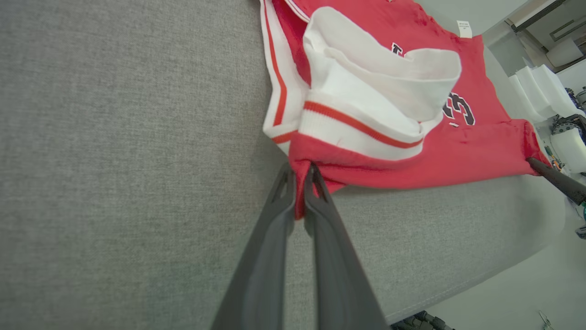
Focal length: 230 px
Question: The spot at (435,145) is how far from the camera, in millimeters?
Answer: 222mm

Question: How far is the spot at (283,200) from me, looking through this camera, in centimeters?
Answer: 8.1cm

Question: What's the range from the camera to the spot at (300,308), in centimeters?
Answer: 13.7cm

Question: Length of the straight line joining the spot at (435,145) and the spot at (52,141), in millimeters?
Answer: 284mm

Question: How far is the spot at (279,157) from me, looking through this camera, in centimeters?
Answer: 14.8cm

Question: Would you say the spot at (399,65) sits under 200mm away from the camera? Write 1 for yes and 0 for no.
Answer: 1

